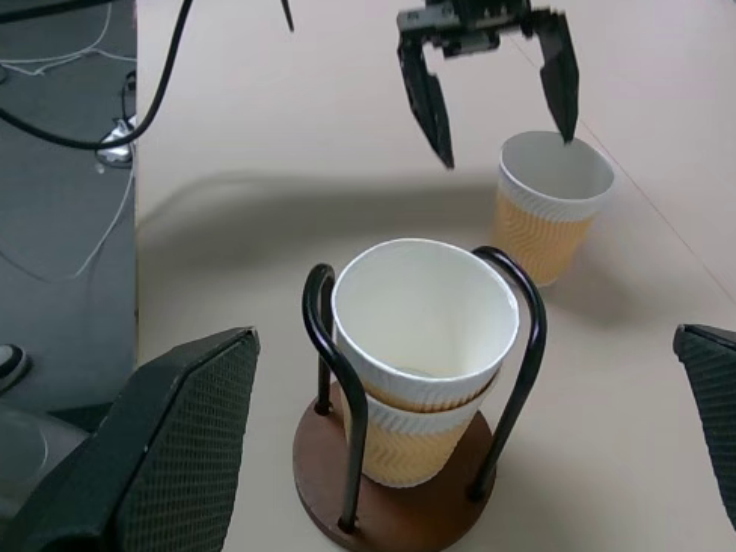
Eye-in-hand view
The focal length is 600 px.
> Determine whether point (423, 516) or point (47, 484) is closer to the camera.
point (47, 484)
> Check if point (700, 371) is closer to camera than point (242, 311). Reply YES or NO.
YES.
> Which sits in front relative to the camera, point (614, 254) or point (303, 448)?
point (303, 448)
